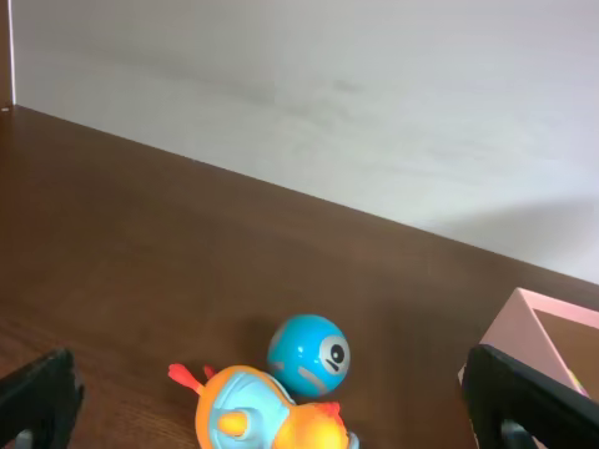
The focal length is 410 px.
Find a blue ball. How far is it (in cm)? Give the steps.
Location: (308, 348)
Endpoints: (281, 327), (337, 383)
Size in the image = √((337 - 281)² + (383 - 327)²) = 79 px
Real size ≈ 5.3 cm
Depth = focal length × real size / size in the image = 410 × 5.3 / 79 = 27.5 cm
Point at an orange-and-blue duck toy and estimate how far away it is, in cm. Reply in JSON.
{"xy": [251, 417], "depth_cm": 22.0}
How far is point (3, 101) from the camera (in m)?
0.664
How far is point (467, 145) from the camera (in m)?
0.556
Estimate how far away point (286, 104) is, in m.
0.585
